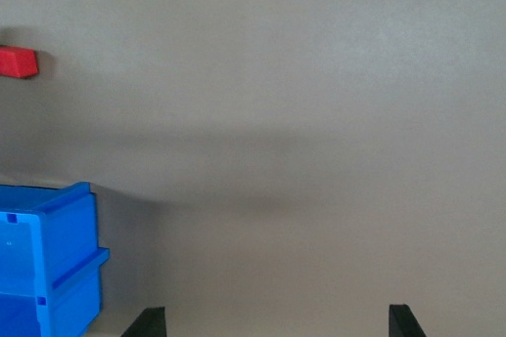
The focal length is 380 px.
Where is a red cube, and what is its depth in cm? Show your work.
Location: (17, 62)
Endpoints: (14, 47), (14, 76)
Span in pixels = 76 − 47 = 29 px
Physical span ≈ 4.1 cm
Distance = focal length × physical span / span in pixels = 380 × 4.1 / 29 = 53.7 cm
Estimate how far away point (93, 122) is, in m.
0.594
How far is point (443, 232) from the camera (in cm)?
59.1
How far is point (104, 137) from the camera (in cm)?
59.9
